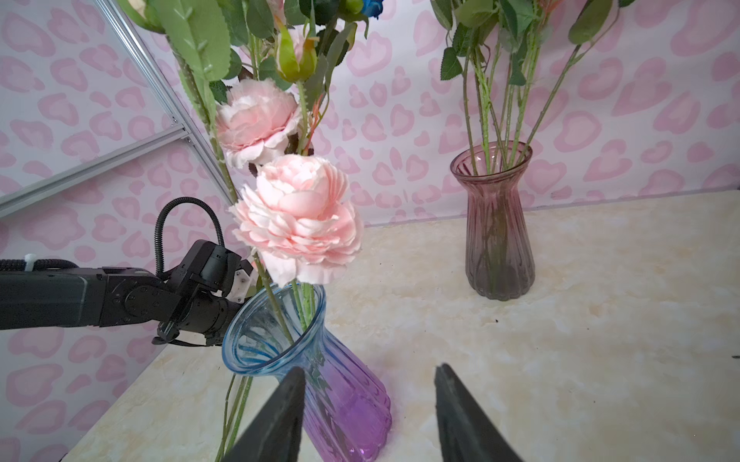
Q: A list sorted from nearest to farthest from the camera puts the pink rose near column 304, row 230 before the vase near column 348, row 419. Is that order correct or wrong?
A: Correct
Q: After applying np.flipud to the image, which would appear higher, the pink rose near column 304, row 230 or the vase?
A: The vase
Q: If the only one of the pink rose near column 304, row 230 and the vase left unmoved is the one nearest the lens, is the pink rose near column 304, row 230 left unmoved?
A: Yes
